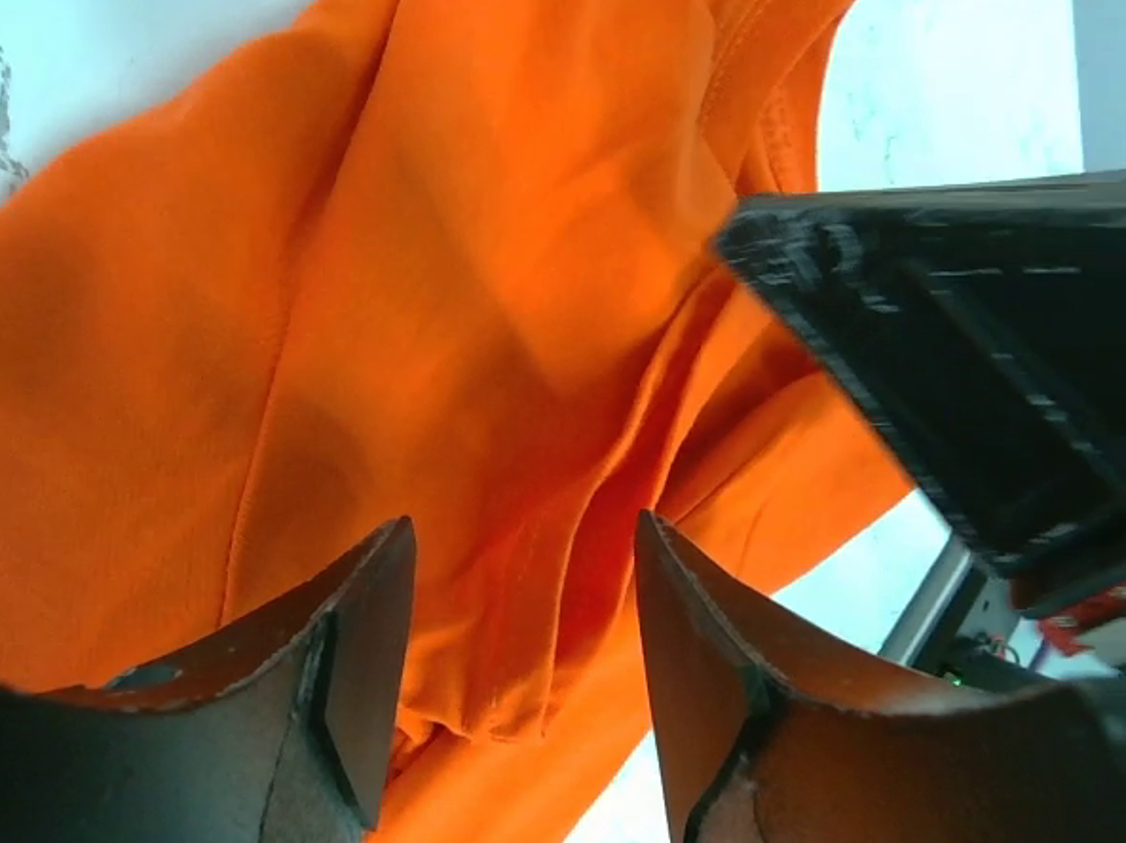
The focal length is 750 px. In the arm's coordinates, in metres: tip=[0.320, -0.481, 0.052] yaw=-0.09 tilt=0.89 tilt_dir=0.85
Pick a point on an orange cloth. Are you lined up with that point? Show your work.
Orange cloth: pixel (386, 274)
Spot straight below the gripper: (457, 503)
Gap right in the image ~ -0.019 m
Gap up in the image ~ 0.051 m
Image right, in the arm's axes = (cos(yaw), sin(yaw)) = (cos(-0.09), sin(-0.09)) = (0.996, -0.090)
Image up, in the arm's axes = (-sin(yaw), cos(yaw)) = (0.090, 0.996)
Move = gap right * image right + gap up * image up = -0.019 * (0.996, -0.090) + 0.051 * (0.090, 0.996) = (-0.014, 0.053) m
New position = tip + move = (0.320, -0.481) + (-0.014, 0.053) = (0.306, -0.428) m
Distance to move = sqrt((-0.014)**2 + 0.053**2) = 0.055 m
Lined up (within 0.02 m)? 0.055 >= 0.02, so no
